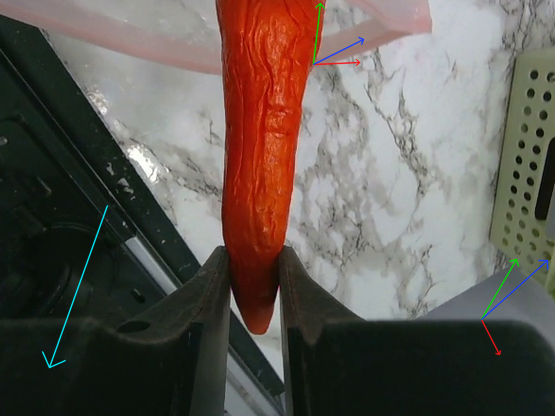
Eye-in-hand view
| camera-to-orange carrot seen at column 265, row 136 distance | 0.127 m |
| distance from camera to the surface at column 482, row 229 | 0.387 m |
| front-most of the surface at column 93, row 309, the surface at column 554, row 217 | the surface at column 93, row 309 |
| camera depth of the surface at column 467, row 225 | 0.379 m |
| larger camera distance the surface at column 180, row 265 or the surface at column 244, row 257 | the surface at column 180, row 265 |
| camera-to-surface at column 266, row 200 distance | 0.131 m |
